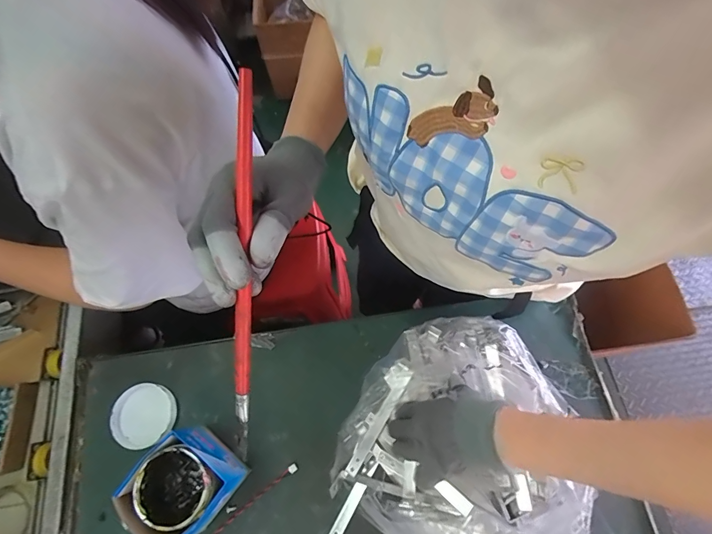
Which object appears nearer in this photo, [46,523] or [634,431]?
[634,431]

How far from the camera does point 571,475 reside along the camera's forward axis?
307mm

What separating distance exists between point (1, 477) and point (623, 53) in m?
0.907

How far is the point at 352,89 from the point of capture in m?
0.277

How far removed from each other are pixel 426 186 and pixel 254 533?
0.505 metres

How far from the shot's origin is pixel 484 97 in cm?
23.3

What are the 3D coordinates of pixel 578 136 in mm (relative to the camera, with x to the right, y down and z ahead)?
(119, -70, 201)

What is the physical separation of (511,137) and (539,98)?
0.086ft

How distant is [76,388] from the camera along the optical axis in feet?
1.872

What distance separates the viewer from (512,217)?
0.800 ft

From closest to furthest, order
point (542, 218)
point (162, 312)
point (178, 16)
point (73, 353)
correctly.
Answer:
point (542, 218), point (178, 16), point (73, 353), point (162, 312)

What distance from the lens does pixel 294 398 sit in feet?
1.764

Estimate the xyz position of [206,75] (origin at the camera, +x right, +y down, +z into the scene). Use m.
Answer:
(-0.175, -0.223, 0.437)

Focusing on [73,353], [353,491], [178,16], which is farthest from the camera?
[73,353]

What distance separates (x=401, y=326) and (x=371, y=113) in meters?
0.382

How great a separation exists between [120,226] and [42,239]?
1.454ft

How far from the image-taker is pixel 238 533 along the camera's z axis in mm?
497

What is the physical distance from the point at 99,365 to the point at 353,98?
0.562 meters

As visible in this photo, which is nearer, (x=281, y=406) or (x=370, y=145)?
(x=370, y=145)

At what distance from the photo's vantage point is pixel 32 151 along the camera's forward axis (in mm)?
314

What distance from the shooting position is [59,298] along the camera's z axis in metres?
0.507

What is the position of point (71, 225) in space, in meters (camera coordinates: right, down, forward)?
(-0.283, -0.041, 0.372)
